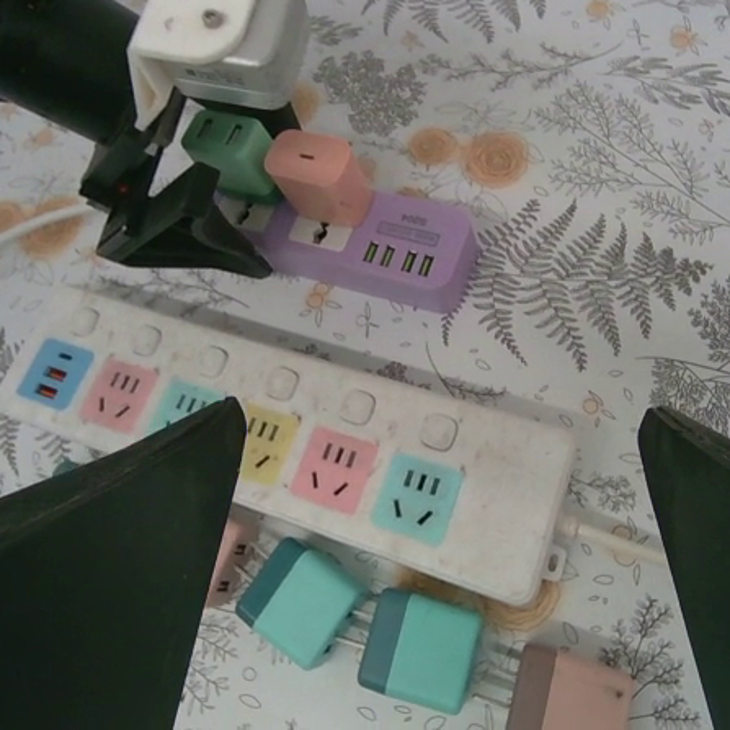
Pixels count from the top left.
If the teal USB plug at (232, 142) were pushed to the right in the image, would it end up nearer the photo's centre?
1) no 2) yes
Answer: 2) yes
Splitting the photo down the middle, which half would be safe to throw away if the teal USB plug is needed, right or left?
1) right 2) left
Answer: 1) right
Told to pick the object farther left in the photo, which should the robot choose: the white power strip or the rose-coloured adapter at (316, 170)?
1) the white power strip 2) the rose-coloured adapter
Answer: 2) the rose-coloured adapter
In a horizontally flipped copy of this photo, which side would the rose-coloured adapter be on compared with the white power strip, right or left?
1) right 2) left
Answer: 1) right
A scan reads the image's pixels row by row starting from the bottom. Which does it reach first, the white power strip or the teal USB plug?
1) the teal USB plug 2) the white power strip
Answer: 2) the white power strip
